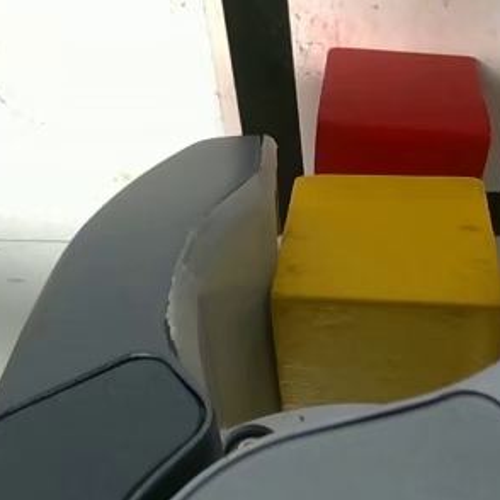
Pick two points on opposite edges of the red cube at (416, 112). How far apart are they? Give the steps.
Actual span ≈ 4.0 cm
Edges: (319, 110), (489, 114)
Span in pixels = √((489 - 319)² + (114 - 110)²) = 170 px
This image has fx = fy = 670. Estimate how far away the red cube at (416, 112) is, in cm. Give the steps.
Depth = focal length · actual span / span in pixels = 670 · 4.0 / 170 = 15.8 cm
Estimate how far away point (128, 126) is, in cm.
21.1
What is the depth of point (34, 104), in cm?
21.1
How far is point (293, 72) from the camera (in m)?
0.192
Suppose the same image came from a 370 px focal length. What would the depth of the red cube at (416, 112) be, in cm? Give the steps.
Depth = focal length · actual span / span in pixels = 370 · 4.0 / 170 = 8.7 cm
